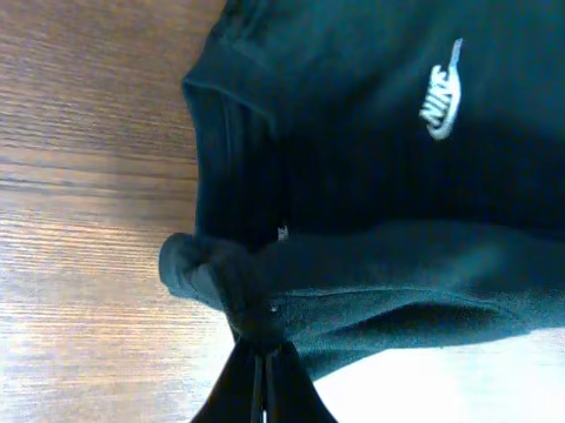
As far as I can tell, the surface at (x=80, y=260) is 182 millimeters from the camera.
Seen from the camera, of the surface at (x=316, y=26) and the surface at (x=369, y=396) the further one is the surface at (x=369, y=396).
The direct distance between the surface at (x=17, y=247) and the surface at (x=21, y=356) works out to 62 millimeters.
From the camera's viewpoint, the farther of the surface at (x=128, y=69) and the surface at (x=173, y=402) is the surface at (x=173, y=402).
